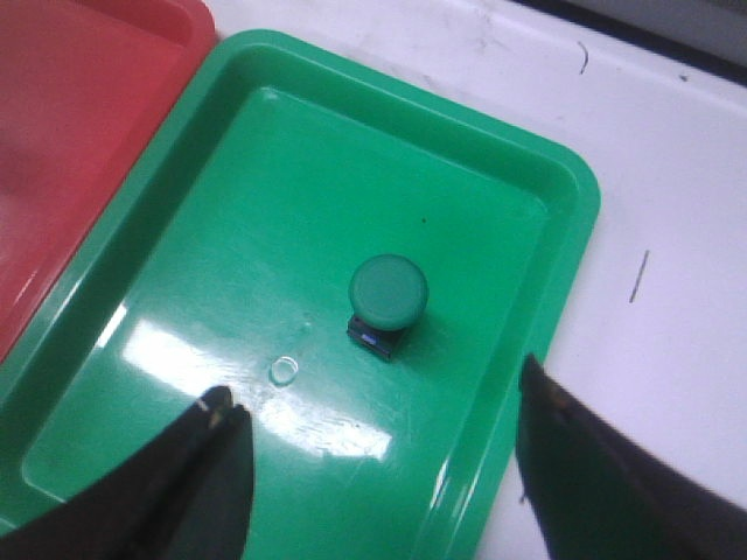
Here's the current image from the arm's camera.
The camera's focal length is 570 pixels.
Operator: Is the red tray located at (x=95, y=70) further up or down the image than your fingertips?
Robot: up
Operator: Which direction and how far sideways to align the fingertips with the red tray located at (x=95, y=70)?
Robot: left by 19.0 centimeters
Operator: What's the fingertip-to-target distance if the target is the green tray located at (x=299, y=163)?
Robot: 27.9 centimeters
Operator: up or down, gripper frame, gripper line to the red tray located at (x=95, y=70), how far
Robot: up by 5.7 centimeters
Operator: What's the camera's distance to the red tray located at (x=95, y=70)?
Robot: 39.0 centimeters
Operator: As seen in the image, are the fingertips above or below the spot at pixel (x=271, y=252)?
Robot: below
